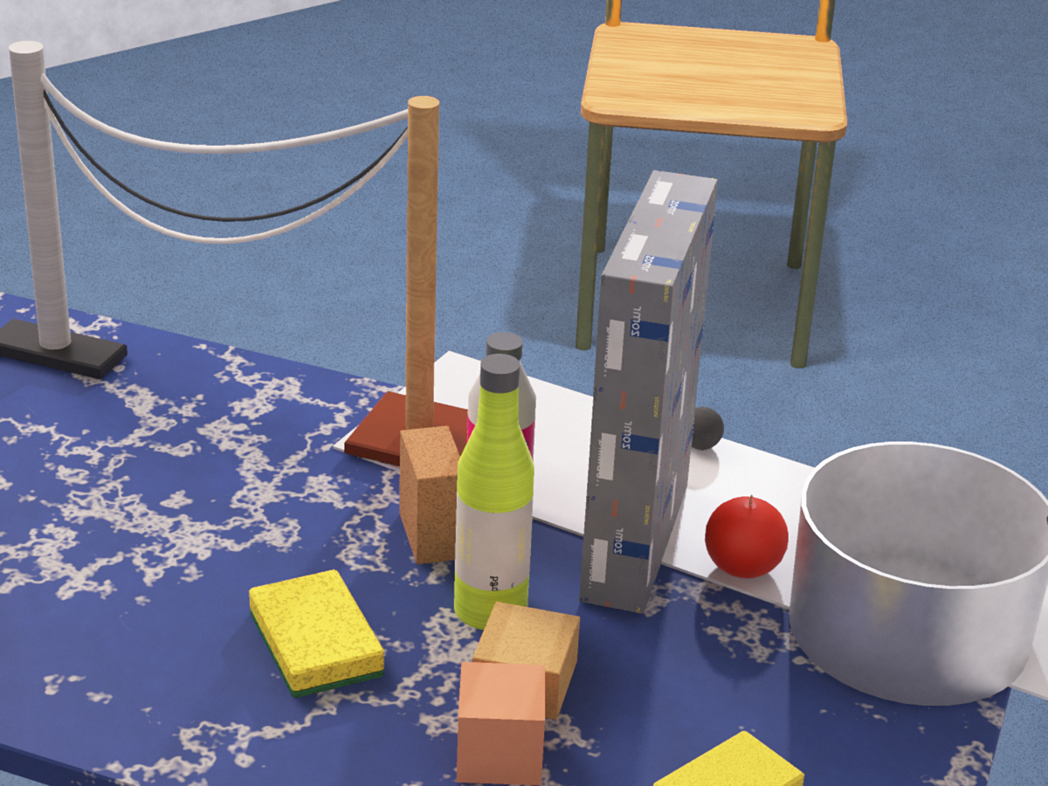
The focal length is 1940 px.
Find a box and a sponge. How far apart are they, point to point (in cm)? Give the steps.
Box: at (645, 388), depth ≈ 146.9 cm
Sponge: at (316, 633), depth ≈ 150.3 cm
Offset across the image ≈ 31.7 cm
Depth offset = 150.3 - 146.9 = 3.4 cm
Straight-line distance = sqrt(offset across the image^2 + depth offset^2) = sqrt(31.7^2 + 3.4^2) = 31.9 cm
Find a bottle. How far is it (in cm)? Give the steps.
Pixel: (493, 500)
Edge pixels: (457, 490), (533, 493)
Apparent size = sqrt((533 - 457)^2 + (493 - 490)^2) = 76 px
Actual size ≈ 5.9 cm
Depth = focal length * actual size / apparent size = 1940 * 5.9 / 76 = 150.6 cm
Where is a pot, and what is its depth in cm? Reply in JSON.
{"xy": [927, 541], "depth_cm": 164.2}
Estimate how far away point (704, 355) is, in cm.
342.8
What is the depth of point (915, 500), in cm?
162.6
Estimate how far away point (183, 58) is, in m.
4.510
